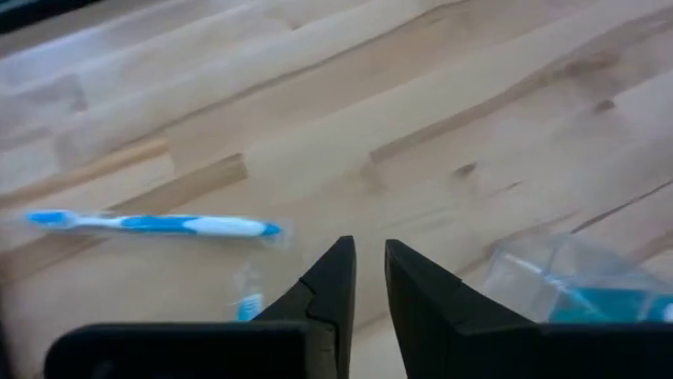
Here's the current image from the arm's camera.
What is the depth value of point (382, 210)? 10.7 inches or so.
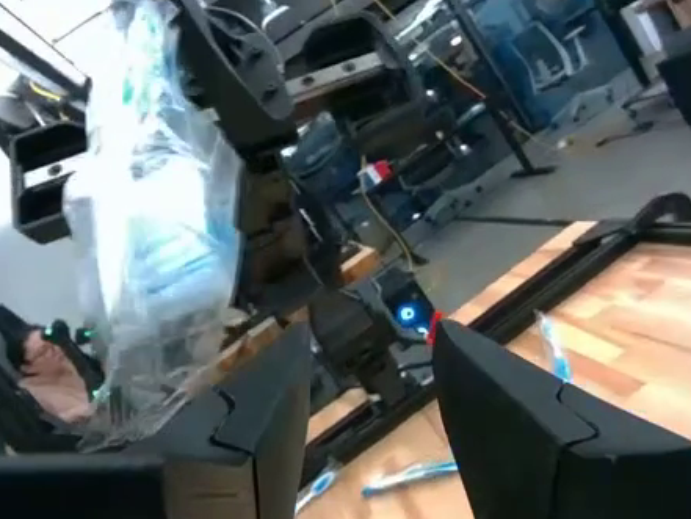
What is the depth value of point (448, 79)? 191.5 inches or so.
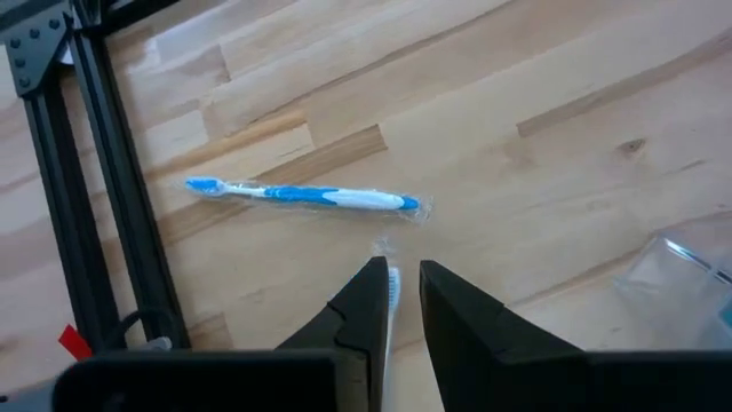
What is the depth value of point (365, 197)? 10.9 inches or so.
